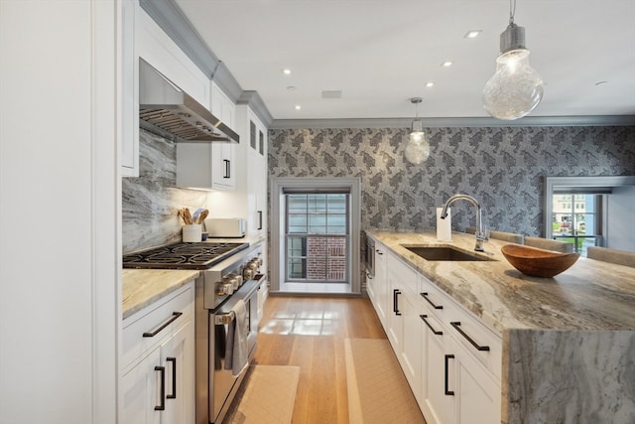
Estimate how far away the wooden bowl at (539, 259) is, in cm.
130.5
